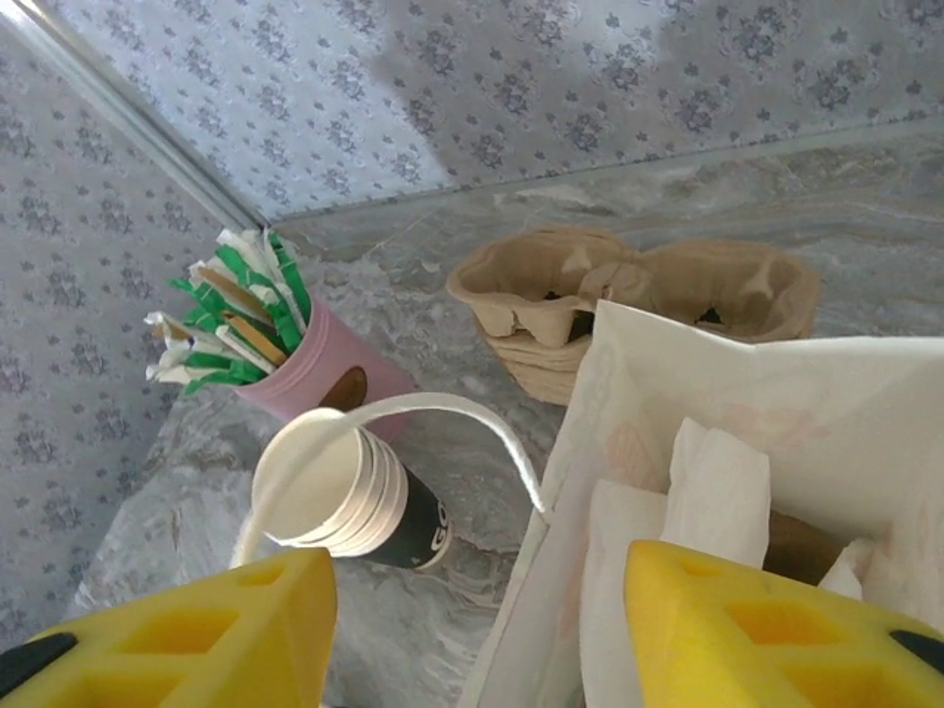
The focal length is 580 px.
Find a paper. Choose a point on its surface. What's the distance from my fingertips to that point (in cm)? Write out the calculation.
Where the fingertips would meet: at (480, 572), depth ≈ 9.3 cm
Paper: at (719, 493), depth ≈ 19.2 cm
Ahead = object depth - fingertip depth = 19.2 - 9.3 = 9.9 cm
Right of the fingertips ≈ 8.1 cm
Down from the fingertips ≈ 1.1 cm
Distance = √(ahead² + right² + down²) = √(9.9² + 8.1² + 1.1²) = 12.8 cm
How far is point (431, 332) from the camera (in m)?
0.611
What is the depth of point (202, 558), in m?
0.586
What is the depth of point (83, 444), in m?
0.698
